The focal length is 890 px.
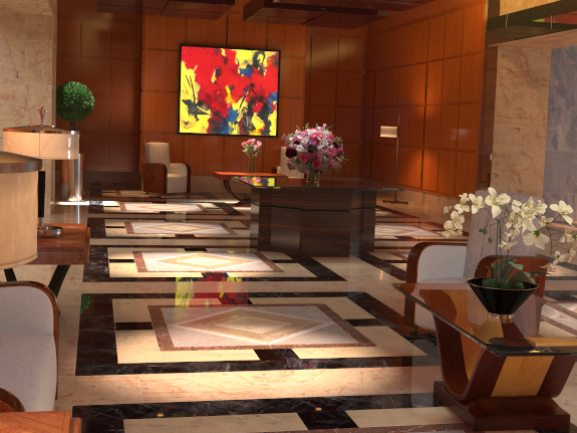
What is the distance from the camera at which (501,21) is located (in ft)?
43.9

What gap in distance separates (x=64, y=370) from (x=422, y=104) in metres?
12.9

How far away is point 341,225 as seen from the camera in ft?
30.7

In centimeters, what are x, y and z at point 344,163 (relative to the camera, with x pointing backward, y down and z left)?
(-2050, -123, -130)

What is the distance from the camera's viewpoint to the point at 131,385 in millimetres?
4586

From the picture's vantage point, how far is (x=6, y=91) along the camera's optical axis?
12.2m

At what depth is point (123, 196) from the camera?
16040 mm

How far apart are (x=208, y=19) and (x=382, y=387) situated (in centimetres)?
1369

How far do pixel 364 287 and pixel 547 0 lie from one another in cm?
651

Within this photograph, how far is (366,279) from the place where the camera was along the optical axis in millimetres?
8035

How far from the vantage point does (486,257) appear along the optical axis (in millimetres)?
5499

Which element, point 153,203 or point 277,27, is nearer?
point 153,203

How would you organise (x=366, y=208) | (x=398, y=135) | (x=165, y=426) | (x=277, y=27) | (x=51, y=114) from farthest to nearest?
(x=277, y=27)
(x=398, y=135)
(x=51, y=114)
(x=366, y=208)
(x=165, y=426)

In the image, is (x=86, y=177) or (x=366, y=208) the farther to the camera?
(x=86, y=177)

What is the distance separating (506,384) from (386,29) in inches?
617

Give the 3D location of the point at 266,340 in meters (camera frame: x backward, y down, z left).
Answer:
(-5.64, 0.78, 0.14)

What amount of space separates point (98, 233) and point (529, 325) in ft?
24.4

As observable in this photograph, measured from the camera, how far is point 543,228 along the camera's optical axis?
13.1m

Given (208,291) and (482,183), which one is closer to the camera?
(208,291)

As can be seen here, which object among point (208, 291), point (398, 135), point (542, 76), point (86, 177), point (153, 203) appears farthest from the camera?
point (86, 177)

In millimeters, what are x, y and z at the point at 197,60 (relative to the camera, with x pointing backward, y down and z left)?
(-17321, -3026, 1772)

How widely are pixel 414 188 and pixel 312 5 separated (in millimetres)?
4328

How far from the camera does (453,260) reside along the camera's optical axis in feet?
19.9
